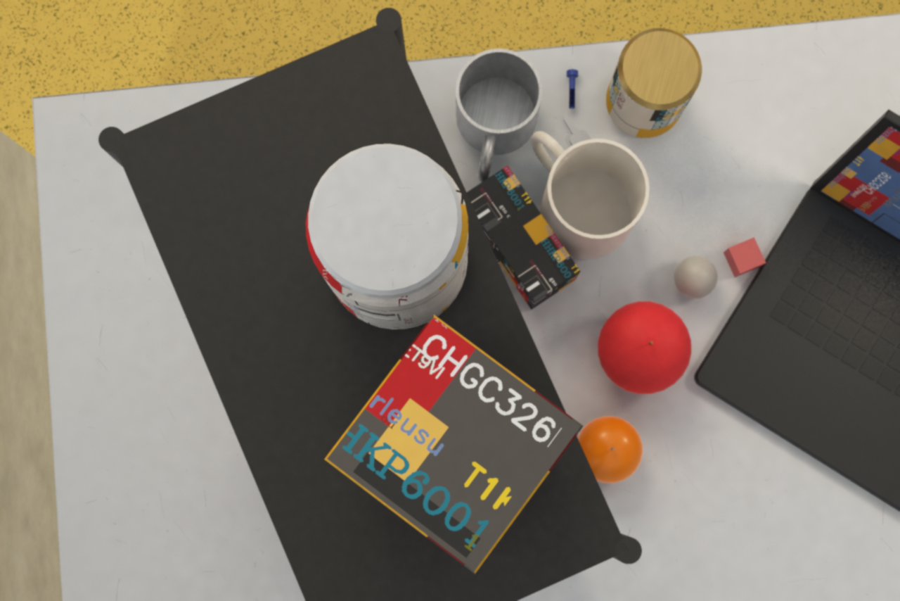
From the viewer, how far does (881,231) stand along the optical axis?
4.232 ft

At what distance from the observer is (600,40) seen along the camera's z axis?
79.13 inches

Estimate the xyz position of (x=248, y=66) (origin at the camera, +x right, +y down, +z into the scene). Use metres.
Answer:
(-0.293, -0.340, 2.009)

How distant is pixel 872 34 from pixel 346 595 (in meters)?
0.860

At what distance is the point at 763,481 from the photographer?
1.275 metres

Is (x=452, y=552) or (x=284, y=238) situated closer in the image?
(x=452, y=552)

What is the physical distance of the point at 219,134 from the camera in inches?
29.86

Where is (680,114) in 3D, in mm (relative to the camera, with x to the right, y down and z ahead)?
(213, -171, 1275)

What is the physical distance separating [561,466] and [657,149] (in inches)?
25.21

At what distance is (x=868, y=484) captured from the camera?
1262 millimetres

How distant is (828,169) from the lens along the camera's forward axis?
4.096ft

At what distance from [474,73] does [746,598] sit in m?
0.542

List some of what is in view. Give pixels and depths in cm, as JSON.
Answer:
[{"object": "bolt", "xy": [571, 88], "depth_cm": 131.4}, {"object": "mug", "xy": [591, 193], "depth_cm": 130.6}]

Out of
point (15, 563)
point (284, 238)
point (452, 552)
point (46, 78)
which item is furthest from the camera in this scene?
point (46, 78)

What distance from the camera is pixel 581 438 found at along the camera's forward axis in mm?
1241

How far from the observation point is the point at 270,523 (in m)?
1.274

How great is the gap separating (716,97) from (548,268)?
248 mm
